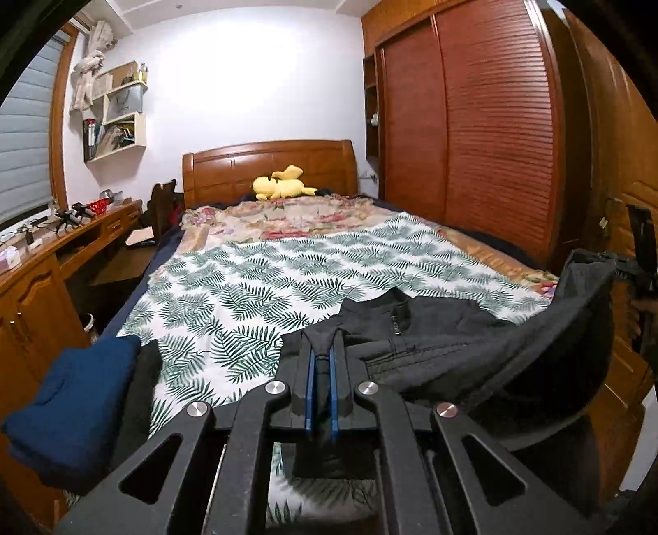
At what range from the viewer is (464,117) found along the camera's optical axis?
933 mm

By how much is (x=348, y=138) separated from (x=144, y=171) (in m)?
1.761

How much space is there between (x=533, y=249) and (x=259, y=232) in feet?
4.213

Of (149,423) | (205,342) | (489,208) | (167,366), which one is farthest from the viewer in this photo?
(489,208)

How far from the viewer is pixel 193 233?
1.256 metres

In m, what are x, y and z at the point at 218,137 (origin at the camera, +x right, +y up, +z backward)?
(-0.829, 1.120, -1.671)

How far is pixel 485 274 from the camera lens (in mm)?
715

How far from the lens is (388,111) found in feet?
5.049

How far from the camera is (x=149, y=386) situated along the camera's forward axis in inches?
13.30

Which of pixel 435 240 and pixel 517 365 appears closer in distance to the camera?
pixel 517 365

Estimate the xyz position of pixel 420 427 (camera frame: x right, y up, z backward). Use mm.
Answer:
(29, -44, -62)

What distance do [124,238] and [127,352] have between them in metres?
1.480

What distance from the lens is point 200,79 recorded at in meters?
1.388

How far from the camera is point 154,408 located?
1.048ft

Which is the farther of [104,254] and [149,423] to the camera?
[104,254]

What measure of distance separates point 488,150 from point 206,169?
1.859 m

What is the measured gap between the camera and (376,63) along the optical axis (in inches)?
54.67

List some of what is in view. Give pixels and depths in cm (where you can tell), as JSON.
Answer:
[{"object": "bed", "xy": [255, 288], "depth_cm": 71.1}, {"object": "folded blue garment", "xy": [74, 408]}, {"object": "black jacket", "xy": [444, 350], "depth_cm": 12.7}]
